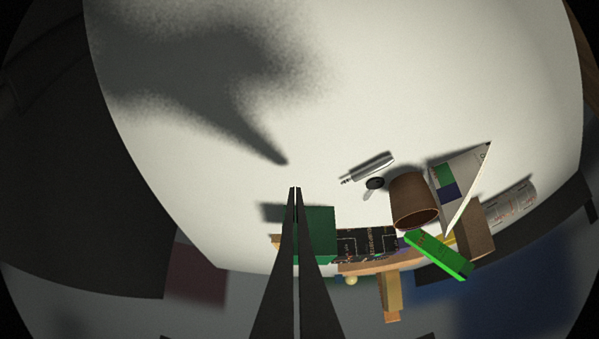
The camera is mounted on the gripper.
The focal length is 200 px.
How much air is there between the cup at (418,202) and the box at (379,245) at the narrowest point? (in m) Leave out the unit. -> 0.104
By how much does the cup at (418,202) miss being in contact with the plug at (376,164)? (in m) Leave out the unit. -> 0.033
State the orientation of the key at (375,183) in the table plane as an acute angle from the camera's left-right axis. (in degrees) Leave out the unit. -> 87
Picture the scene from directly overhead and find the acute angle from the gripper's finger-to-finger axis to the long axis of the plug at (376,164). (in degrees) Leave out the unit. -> 46
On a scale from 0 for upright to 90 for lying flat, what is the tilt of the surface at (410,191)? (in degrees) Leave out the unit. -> 5
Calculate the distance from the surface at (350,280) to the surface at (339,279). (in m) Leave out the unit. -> 0.057
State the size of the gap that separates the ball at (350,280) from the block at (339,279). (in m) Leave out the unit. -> 0.010
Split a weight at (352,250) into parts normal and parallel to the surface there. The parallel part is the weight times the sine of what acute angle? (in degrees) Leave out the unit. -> 90
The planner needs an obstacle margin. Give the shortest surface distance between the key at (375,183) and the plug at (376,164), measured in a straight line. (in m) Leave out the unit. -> 0.015
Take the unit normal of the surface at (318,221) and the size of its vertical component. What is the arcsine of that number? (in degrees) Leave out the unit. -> 0
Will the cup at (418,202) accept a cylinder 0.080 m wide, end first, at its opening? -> no
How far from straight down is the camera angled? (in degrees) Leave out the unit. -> 53
